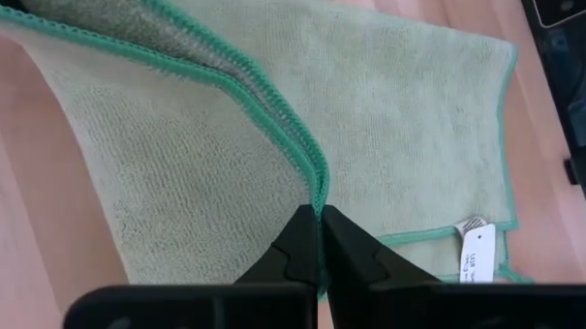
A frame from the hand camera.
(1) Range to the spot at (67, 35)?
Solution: 4.4 inches
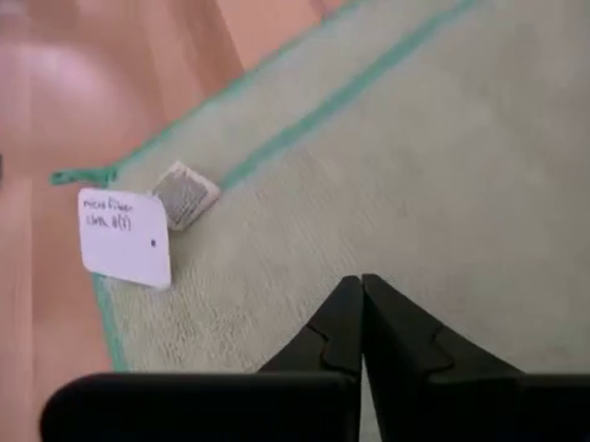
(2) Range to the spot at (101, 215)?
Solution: 6.6 inches
